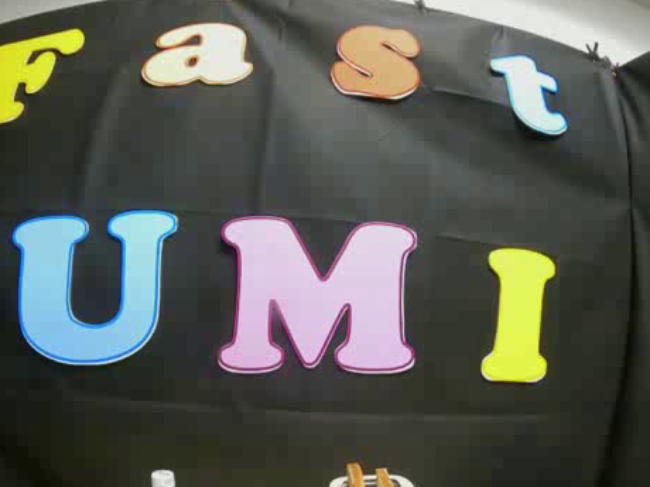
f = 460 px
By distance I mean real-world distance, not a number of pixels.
Report the point-to-point distance between the spot at pixel (445, 410) and the spot at pixel (147, 170). Answer: Roughly 765 mm in a straight line.
Report the point-to-point distance between the spot at pixel (112, 442) and the spot at pixel (399, 266). Answer: Roughly 640 mm in a straight line.
Report the point-to-point distance between the spot at pixel (499, 187) and the spot at pixel (407, 208). Answer: Roughly 228 mm in a straight line.
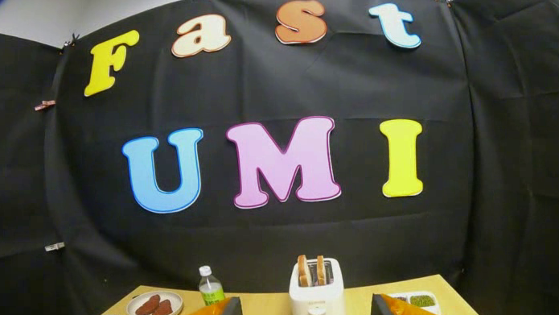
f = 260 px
Report the point-to-point distance between the spot at pixel (487, 55) and the spot at pixel (354, 108). Answer: Roughly 681 mm in a straight line.
Report the point-to-point distance between the spot at pixel (182, 47) and the spot at pixel (351, 257). Answer: Roughly 1096 mm in a straight line.
Report the point-to-point distance between the spot at pixel (191, 81) and the spot at pixel (479, 207). Answer: Roughly 1222 mm in a straight line.
